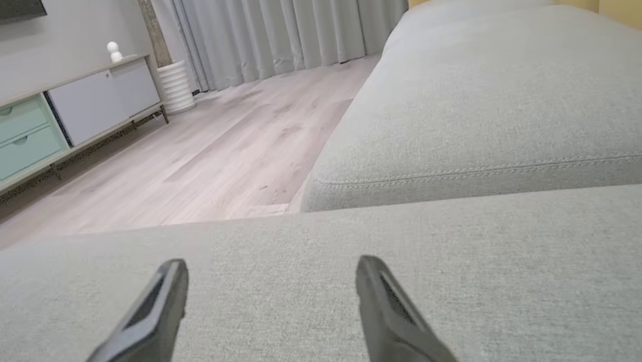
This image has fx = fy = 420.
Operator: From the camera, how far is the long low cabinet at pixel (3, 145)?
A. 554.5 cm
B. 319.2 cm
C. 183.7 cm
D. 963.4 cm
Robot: C.
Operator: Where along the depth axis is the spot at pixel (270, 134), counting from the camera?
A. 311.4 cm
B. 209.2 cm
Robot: B.
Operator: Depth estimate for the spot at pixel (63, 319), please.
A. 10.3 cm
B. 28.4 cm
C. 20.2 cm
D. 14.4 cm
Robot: B.
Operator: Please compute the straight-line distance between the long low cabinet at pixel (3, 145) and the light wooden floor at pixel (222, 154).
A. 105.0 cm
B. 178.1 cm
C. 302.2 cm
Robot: A.
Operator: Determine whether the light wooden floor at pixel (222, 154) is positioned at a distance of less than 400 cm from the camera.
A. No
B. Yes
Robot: B.
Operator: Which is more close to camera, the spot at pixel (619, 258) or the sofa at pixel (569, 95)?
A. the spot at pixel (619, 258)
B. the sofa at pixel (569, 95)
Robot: A.
